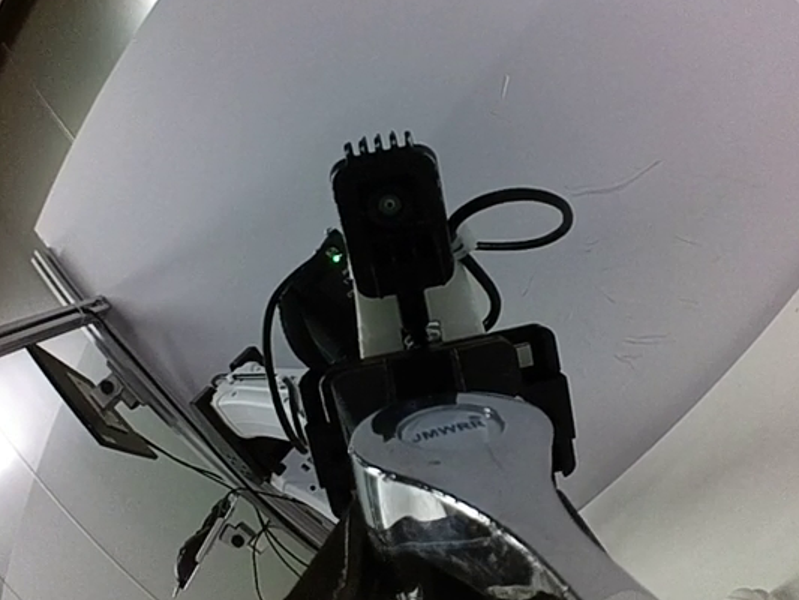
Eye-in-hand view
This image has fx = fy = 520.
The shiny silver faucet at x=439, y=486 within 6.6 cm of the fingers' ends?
Yes
